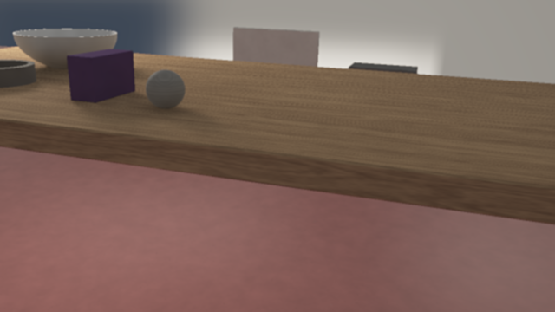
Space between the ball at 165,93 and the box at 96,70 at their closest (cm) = 6.3
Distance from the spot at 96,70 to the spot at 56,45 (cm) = 21.7
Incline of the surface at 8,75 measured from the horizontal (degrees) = 90
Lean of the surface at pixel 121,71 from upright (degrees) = 0
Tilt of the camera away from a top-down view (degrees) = 72
